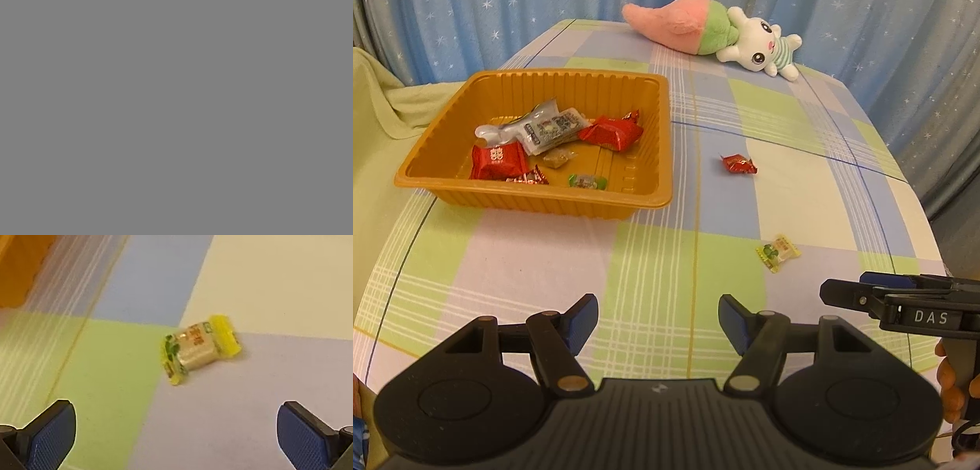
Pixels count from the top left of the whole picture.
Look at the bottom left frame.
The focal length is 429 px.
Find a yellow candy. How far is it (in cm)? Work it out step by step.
Pixel: (199, 348)
Edge pixels: (163, 365), (235, 331)
Size in pixels = √((235 - 163)² + (365 - 331)²) = 80 px
Physical size ≈ 4.7 cm
Distance = focal length · physical size / size in pixels = 429 · 4.7 / 80 = 25.2 cm
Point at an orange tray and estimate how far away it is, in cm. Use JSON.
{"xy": [41, 248], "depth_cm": 33.9}
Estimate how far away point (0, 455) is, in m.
0.079
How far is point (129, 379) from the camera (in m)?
0.258
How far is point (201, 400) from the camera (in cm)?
23.5
